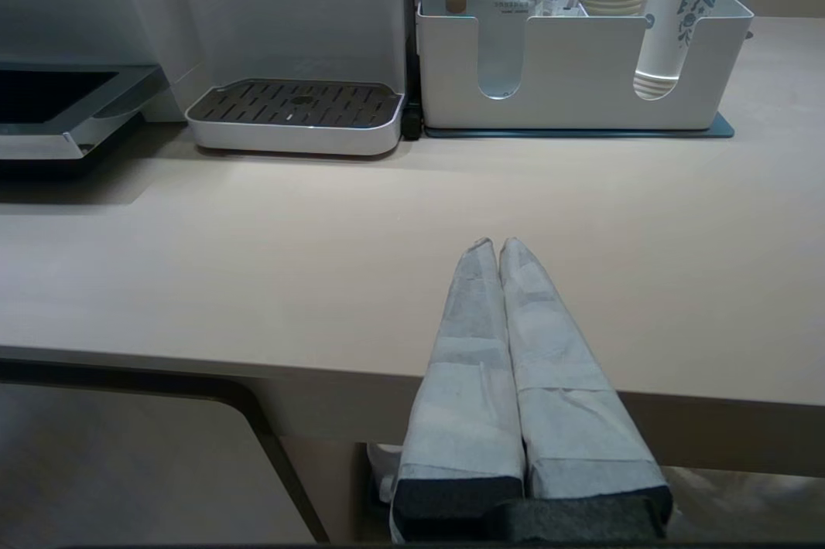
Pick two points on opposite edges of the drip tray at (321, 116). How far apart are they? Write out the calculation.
Physical span ≈ 19.2 cm
Endpoints: (187, 111), (399, 120)
Span in pixels = √((399 − 187)² + (120 − 111)²) = 212 px
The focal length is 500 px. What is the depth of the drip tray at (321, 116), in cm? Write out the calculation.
Distance from the camera = focal length × physical span ÷ span in pixels = 500 × 19.2 ÷ 212 = 45.3 cm
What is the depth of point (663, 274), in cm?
34.3
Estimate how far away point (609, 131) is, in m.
0.486
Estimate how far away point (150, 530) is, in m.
0.509
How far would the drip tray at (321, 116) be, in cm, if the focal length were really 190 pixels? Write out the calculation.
Distance from the camera = focal length × physical span ÷ span in pixels = 190 × 19.2 ÷ 212 = 17.2 cm
